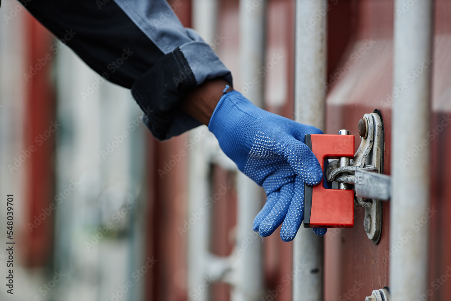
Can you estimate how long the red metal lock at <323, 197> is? approximately 9.7 centimeters
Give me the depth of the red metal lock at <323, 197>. approximately 70.9 centimeters
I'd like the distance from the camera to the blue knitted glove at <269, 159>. approximately 77.9 centimeters
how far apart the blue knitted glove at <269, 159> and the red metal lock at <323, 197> approximately 9.5 centimeters
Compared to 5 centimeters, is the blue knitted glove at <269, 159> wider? yes
